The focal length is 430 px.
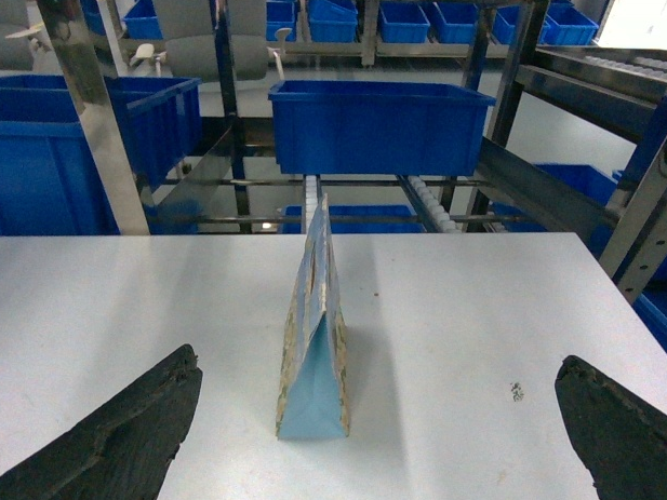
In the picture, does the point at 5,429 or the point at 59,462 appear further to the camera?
the point at 5,429

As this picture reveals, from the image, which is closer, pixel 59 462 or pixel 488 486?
pixel 59 462

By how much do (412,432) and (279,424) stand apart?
0.106 meters

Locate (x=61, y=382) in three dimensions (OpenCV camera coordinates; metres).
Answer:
(-0.237, 0.116, 0.374)

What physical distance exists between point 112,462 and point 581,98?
98.4 cm

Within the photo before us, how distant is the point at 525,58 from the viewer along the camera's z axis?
102.6cm

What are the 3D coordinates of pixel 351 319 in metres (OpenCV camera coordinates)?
(0.019, 0.070, 0.433)

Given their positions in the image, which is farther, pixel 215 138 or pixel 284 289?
pixel 215 138

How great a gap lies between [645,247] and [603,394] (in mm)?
690

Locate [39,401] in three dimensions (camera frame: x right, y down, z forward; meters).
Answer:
(-0.246, 0.127, 0.360)

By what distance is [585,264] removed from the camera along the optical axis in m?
0.516

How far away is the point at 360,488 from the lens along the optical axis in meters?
0.302

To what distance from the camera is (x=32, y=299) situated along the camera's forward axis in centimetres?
45.3

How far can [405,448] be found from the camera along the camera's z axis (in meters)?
0.326

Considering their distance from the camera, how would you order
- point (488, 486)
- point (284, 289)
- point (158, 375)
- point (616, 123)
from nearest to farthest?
point (158, 375) → point (488, 486) → point (284, 289) → point (616, 123)

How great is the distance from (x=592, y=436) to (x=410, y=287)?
38.8 centimetres

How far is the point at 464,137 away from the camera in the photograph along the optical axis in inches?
36.04

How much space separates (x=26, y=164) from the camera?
55.1 centimetres

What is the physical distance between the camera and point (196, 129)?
1093 millimetres

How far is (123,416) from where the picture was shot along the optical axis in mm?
74

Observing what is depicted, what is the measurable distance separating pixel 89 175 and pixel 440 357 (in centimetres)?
49.2

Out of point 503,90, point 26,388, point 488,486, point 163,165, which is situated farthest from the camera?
point 503,90

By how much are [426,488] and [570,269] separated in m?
0.331
